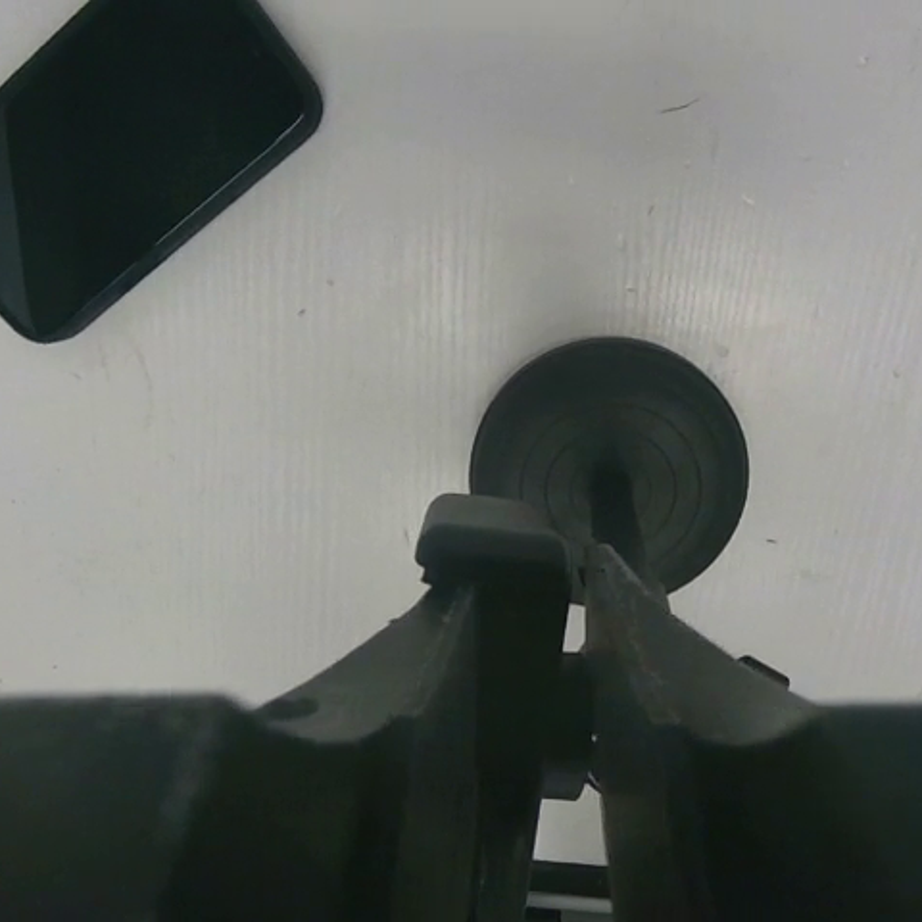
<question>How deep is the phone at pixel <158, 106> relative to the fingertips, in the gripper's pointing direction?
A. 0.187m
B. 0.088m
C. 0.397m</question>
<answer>A.</answer>
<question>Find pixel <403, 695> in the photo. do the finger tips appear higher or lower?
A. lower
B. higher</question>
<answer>B.</answer>
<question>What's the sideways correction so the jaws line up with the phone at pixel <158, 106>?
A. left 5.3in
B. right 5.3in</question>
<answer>A.</answer>
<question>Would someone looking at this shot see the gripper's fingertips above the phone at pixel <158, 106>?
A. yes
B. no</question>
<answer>B.</answer>
